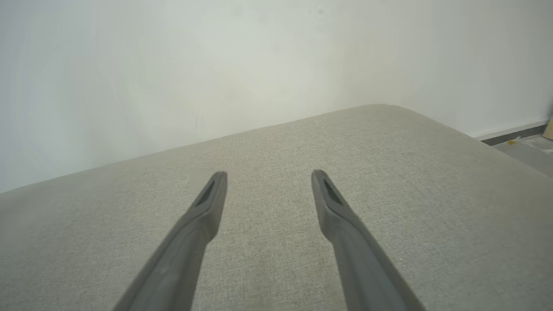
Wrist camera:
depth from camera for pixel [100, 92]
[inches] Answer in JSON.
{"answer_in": 20.5}
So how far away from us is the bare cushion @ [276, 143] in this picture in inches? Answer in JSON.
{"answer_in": 14.3}
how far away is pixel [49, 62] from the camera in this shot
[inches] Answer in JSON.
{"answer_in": 18.6}
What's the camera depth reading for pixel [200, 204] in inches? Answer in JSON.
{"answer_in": 3.4}
